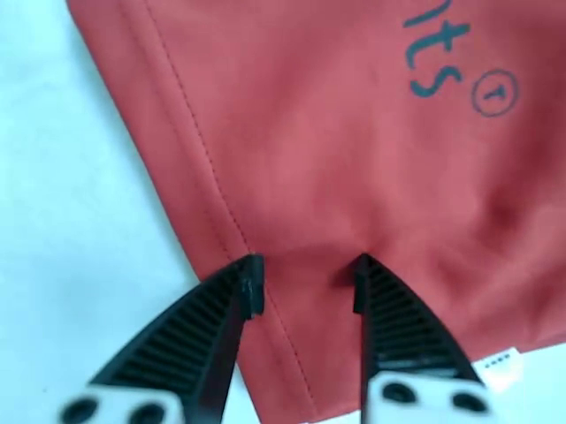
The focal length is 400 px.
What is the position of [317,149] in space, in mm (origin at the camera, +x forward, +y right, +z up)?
(118, 10, 19)

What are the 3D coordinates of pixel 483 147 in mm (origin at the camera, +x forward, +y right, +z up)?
(120, 60, 20)

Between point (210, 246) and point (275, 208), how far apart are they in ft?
0.080

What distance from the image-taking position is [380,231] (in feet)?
0.411

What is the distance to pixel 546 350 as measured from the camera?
128 mm

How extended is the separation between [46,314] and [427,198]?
13.3 cm

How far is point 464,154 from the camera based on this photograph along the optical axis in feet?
0.395

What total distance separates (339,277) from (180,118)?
6.9 cm

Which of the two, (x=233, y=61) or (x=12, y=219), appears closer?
(x=233, y=61)

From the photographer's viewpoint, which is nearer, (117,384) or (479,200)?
(117,384)

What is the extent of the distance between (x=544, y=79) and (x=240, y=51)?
0.280ft

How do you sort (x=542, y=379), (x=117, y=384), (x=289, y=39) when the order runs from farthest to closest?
(x=542, y=379) > (x=289, y=39) > (x=117, y=384)

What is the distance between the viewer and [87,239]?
0.130 m

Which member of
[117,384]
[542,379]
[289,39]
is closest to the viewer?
[117,384]

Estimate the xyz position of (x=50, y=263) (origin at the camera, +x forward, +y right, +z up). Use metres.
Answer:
(0.133, -0.077, -0.017)

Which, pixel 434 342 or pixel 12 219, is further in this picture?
pixel 12 219

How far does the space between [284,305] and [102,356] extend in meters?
0.068

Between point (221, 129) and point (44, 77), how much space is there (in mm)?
55

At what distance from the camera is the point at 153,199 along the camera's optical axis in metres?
0.124

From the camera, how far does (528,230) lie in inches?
4.83

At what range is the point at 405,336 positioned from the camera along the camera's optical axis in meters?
0.092

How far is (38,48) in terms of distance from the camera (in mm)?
115

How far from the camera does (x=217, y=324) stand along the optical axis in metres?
0.100
